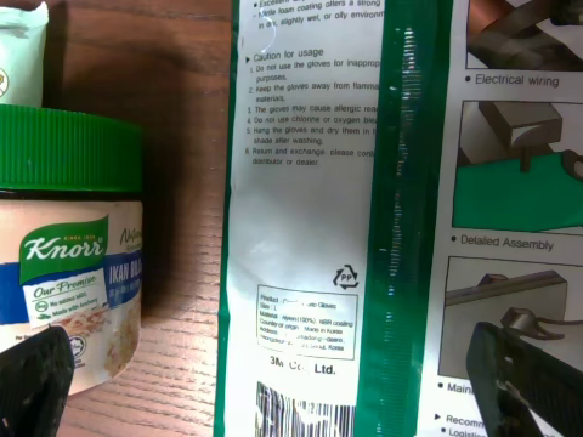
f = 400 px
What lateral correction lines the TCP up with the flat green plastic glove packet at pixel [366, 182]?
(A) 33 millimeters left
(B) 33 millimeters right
B
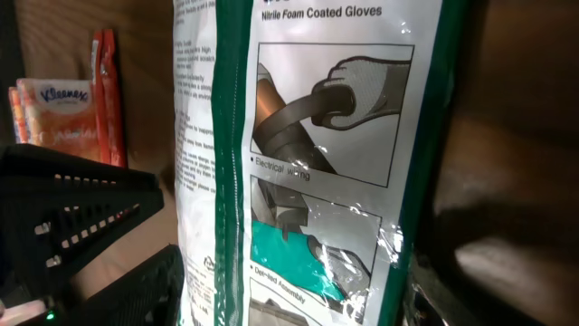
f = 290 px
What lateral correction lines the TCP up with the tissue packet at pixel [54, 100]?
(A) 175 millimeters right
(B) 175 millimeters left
B
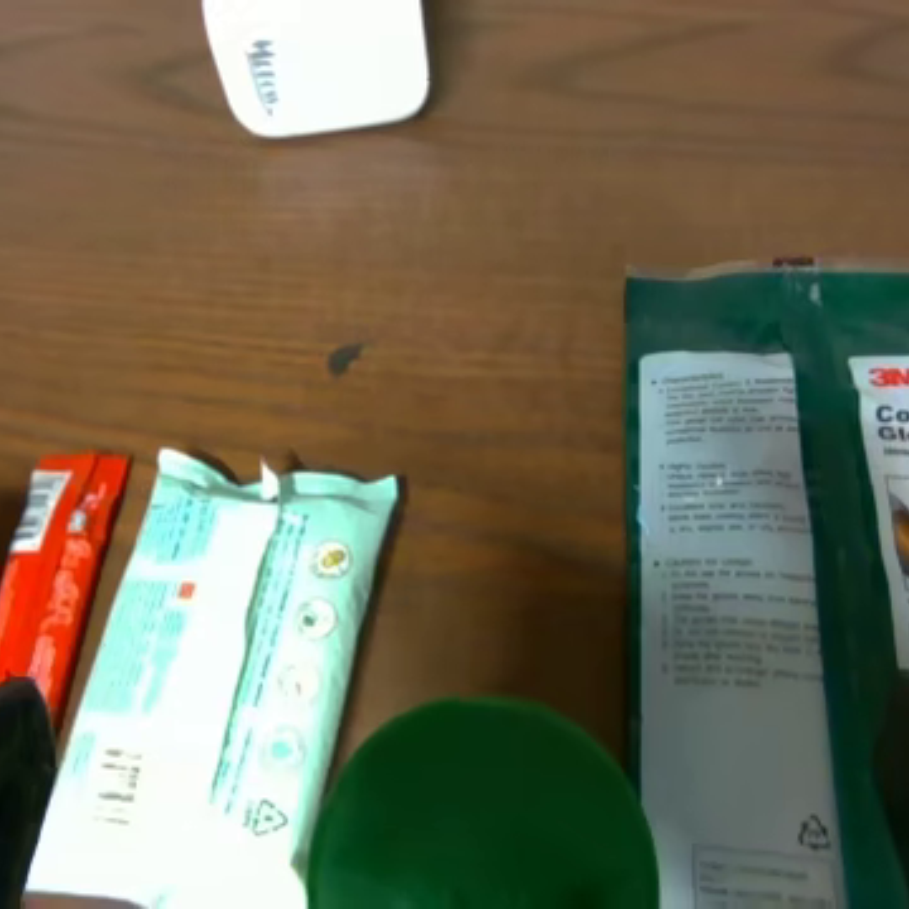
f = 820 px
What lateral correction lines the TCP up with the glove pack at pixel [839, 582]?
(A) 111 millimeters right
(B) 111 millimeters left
A
